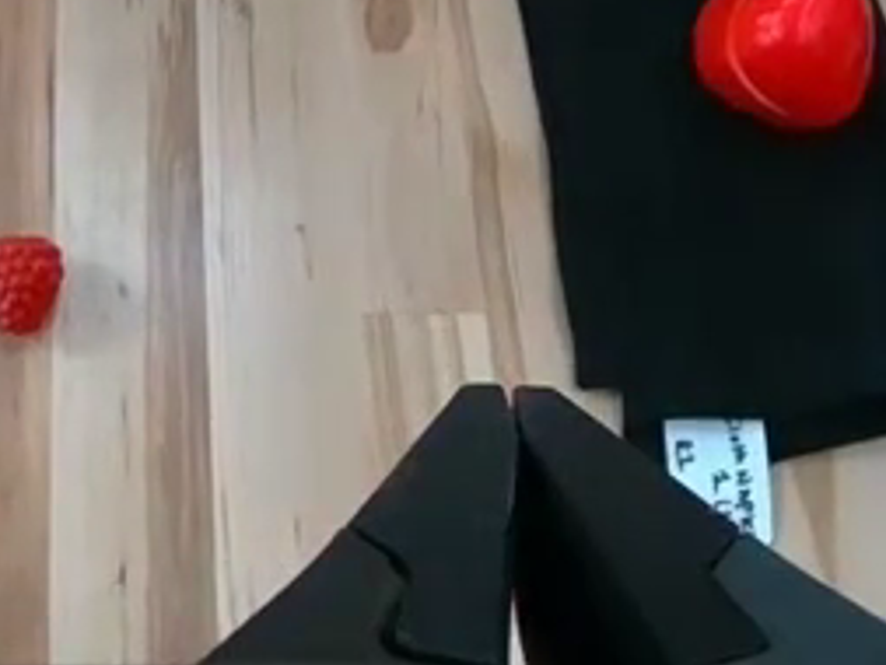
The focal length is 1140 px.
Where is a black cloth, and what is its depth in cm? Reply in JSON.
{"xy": [786, 285], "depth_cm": 37.8}
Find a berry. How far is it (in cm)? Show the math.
Location: (22, 267)
Edge pixels: (21, 236), (21, 334)
Span in pixels = 334 - 236 = 98 px
Actual span ≈ 2.7 cm
Depth = focal length × actual span / span in pixels = 1140 × 2.7 / 98 = 31.4 cm
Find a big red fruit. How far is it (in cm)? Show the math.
Location: (786, 22)
Edge pixels: (695, 40), (873, 40)
Span in pixels = 873 - 695 = 178 px
Actual span ≈ 5.9 cm
Depth = focal length × actual span / span in pixels = 1140 × 5.9 / 178 = 37.8 cm
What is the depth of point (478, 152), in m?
0.384
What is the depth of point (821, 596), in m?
0.066
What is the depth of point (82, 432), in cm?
31.8
